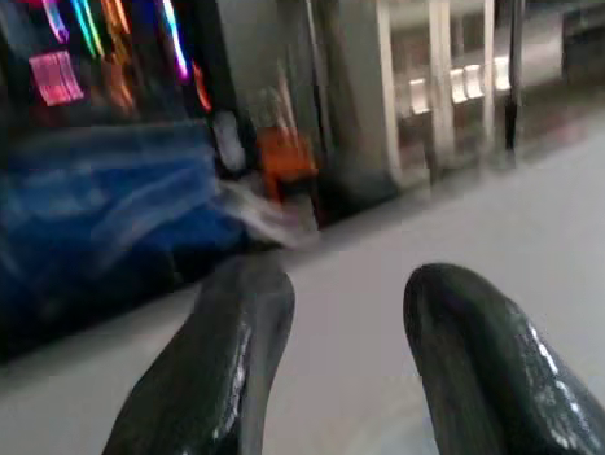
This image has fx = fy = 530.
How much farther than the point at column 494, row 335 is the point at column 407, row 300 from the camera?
3.2 cm
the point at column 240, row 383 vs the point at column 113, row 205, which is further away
The point at column 113, row 205
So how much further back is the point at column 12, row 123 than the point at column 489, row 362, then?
81.7 cm
